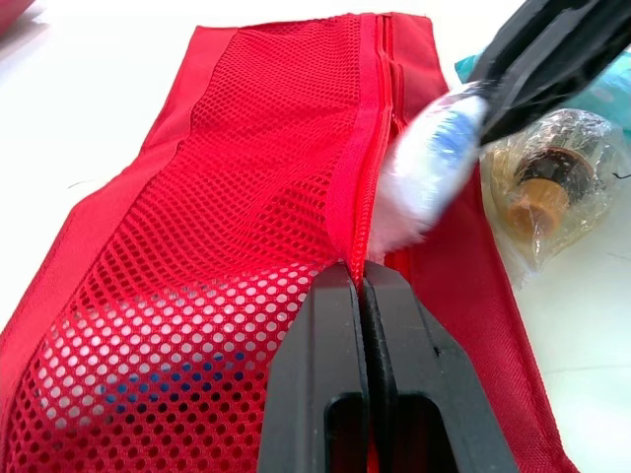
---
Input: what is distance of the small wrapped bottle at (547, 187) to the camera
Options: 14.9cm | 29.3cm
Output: 14.9cm
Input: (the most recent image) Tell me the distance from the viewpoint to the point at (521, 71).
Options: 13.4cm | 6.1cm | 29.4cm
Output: 13.4cm
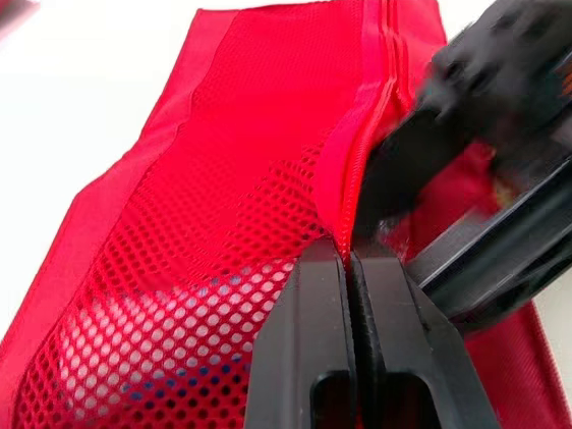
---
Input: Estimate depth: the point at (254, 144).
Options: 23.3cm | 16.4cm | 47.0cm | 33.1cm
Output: 16.4cm
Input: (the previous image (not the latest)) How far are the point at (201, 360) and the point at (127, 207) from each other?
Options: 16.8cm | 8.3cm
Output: 8.3cm
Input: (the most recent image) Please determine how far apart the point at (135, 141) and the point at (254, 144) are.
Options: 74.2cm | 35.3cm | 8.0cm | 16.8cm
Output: 8.0cm
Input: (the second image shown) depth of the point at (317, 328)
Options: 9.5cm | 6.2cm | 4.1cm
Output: 6.2cm
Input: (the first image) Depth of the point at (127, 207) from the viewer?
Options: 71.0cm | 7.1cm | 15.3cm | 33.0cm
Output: 15.3cm
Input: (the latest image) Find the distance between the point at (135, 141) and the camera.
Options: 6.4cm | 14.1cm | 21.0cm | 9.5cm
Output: 21.0cm
